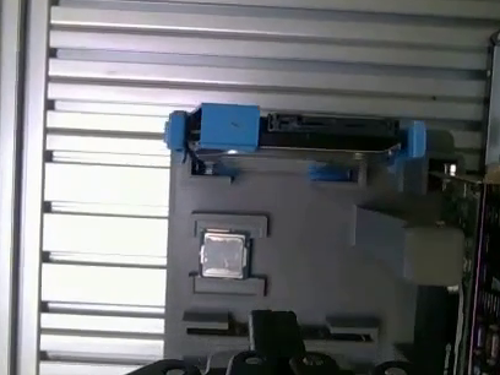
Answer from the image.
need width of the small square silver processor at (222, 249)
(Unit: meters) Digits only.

0.034

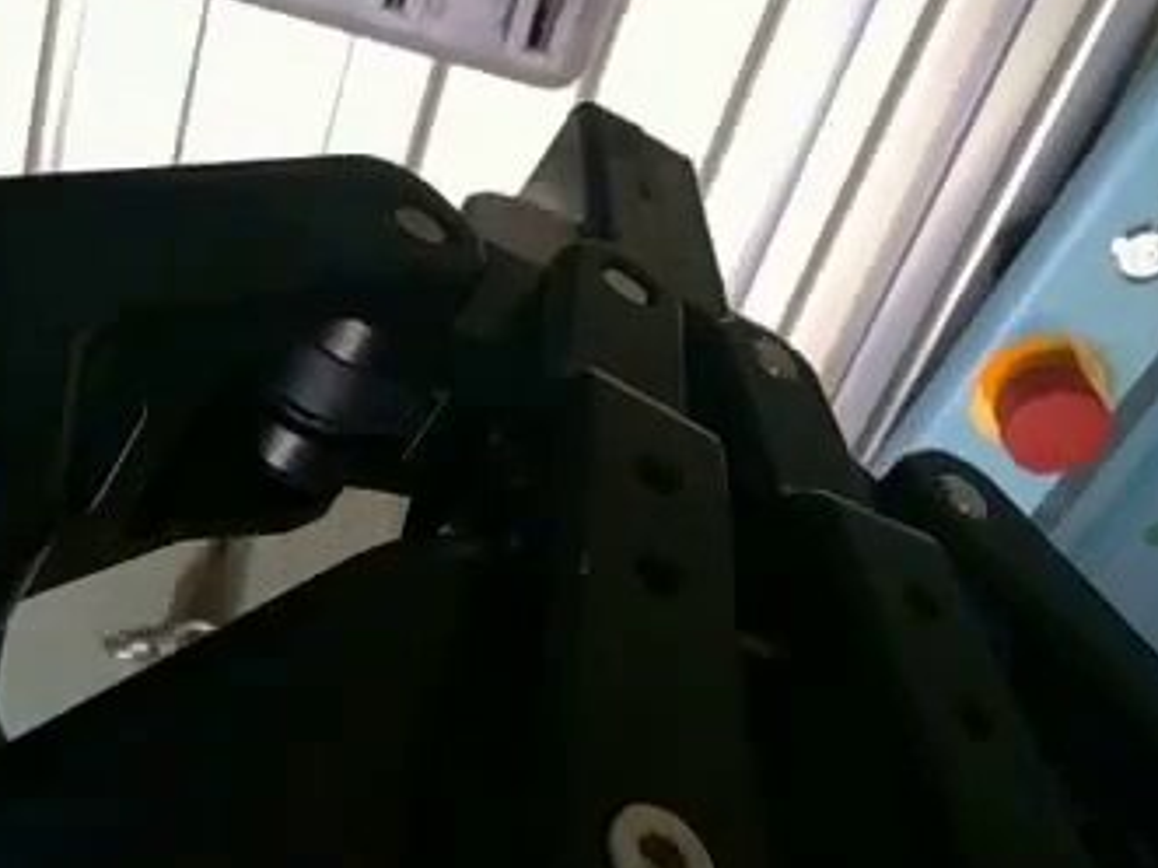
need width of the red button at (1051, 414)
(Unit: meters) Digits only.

0.028

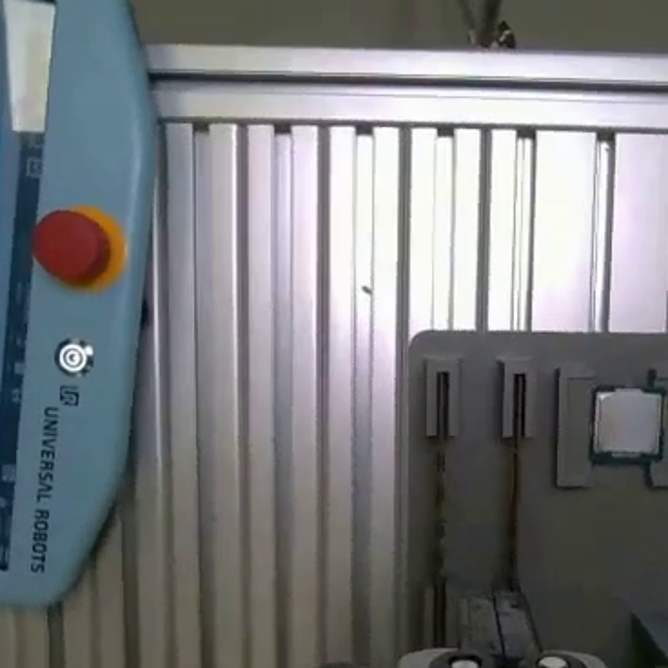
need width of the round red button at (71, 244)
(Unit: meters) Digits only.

0.030

